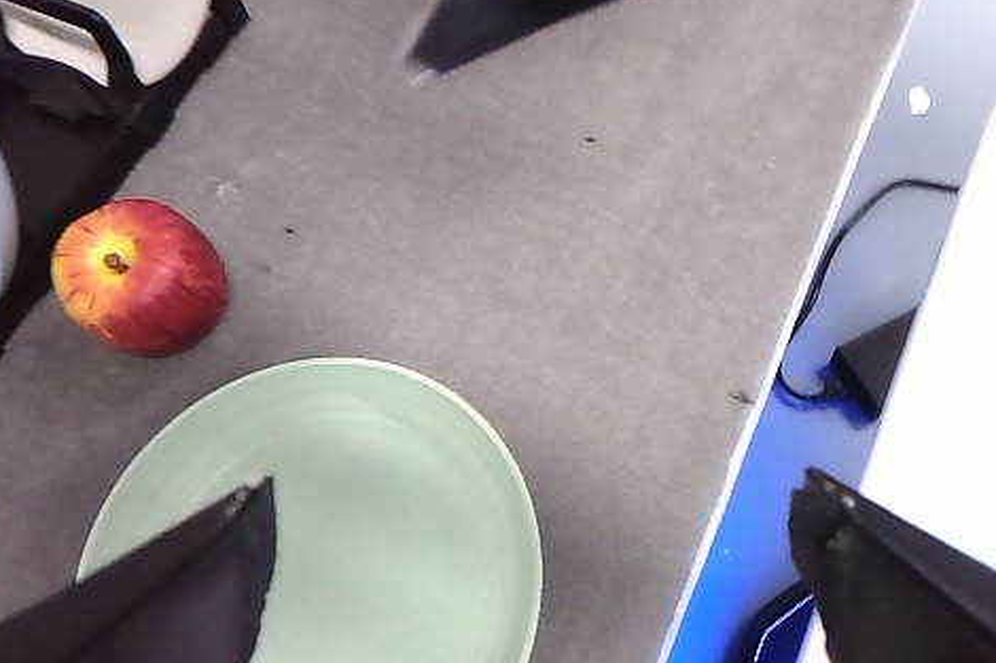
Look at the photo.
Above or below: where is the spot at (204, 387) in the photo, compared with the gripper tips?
above

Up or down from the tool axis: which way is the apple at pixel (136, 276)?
down

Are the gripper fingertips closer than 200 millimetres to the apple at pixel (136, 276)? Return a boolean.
false

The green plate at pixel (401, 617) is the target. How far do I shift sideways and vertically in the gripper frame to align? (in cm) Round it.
left 6 centimetres, down 20 centimetres

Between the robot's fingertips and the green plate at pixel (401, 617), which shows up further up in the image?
the robot's fingertips

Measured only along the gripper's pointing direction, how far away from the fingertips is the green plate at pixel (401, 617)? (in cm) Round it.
23 centimetres

